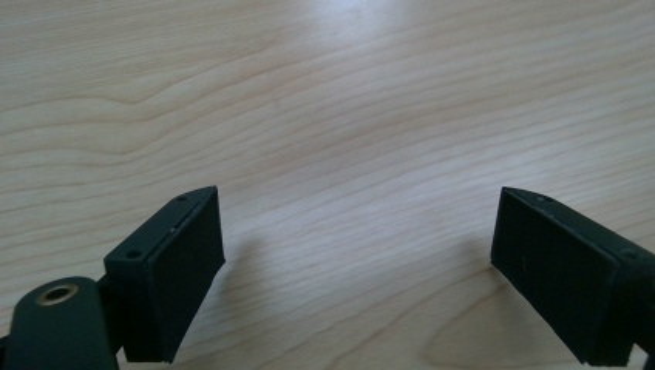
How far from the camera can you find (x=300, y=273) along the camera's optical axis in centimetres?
10.8

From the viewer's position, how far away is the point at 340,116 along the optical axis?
0.134 metres

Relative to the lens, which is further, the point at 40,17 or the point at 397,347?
the point at 40,17

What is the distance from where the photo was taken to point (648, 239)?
0.107m

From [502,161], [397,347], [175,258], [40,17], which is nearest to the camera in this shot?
[175,258]

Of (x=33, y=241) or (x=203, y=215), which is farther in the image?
(x=33, y=241)

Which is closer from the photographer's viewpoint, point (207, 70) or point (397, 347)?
point (397, 347)

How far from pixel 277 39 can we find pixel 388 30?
0.168 feet

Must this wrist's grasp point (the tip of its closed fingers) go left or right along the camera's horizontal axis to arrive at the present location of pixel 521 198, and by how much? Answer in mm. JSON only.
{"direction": "right", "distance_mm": 37}

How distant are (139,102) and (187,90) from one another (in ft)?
0.068

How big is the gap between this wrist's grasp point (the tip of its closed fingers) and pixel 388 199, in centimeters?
1.3

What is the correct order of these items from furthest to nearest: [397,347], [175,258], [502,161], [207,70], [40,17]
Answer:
[40,17] > [207,70] > [502,161] > [397,347] > [175,258]

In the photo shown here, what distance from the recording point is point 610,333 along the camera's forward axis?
6.1 centimetres

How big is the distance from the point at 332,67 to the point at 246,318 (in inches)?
4.13

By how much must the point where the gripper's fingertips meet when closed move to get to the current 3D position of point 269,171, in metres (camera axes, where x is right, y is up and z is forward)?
(-0.031, 0.012, 0.011)

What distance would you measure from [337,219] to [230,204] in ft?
0.127

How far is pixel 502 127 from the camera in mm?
128

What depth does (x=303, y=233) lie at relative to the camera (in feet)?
0.374

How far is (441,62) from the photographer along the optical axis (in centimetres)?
14.3

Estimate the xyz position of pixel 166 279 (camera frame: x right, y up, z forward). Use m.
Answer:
(-0.031, -0.018, 0.065)

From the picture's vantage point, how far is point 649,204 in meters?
0.112

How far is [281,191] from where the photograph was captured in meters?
0.121

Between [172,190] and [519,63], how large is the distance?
149 millimetres

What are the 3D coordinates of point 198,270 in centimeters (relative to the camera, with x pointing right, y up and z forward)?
(-3.0, -2.0, 7.8)

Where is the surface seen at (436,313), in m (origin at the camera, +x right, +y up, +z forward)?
(0.033, -0.039, 0.101)

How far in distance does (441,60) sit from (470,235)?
7.7 cm

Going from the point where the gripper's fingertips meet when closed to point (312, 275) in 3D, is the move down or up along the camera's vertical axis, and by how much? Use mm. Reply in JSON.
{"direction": "down", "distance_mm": 22}
